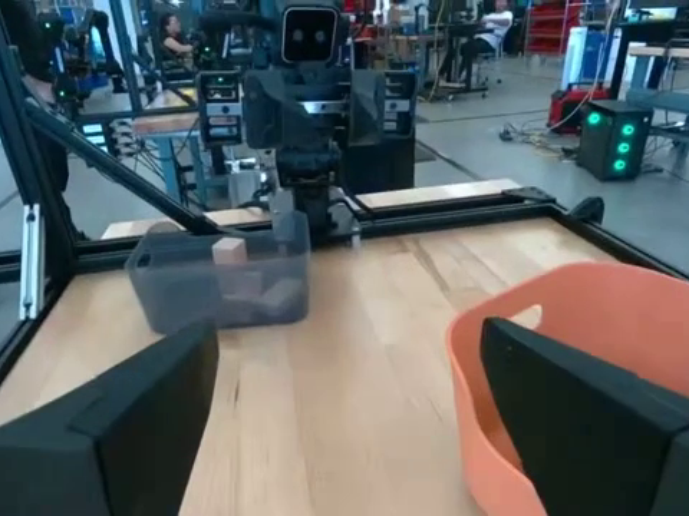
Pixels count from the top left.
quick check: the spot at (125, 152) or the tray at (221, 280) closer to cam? The tray at (221, 280) is the nearer one.
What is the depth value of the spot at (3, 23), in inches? I'd estimate 19.3 in.
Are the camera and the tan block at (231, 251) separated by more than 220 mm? yes
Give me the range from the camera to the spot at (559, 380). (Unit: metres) 0.081 m.
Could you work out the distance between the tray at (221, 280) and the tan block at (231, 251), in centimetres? About 7.1 cm apart.
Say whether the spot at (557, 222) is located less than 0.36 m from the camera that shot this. no
